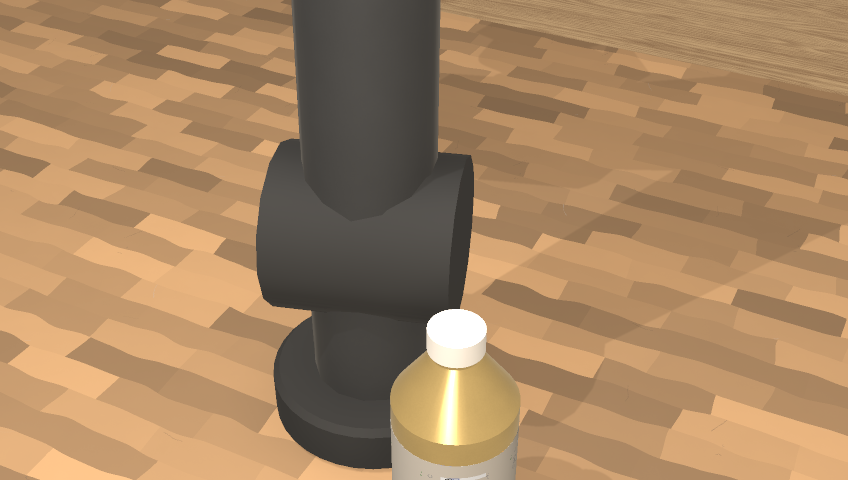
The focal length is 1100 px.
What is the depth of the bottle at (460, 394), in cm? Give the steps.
True size ≈ 6.7 cm
Edge pixels: (390, 394), (519, 394)
Apparent size = 519 - 390 = 129 px
Depth = focal length * true size / apparent size = 1100 * 6.7 / 129 = 57.1 cm
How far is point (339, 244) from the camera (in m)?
0.598
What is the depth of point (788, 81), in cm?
255.6
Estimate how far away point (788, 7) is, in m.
2.886
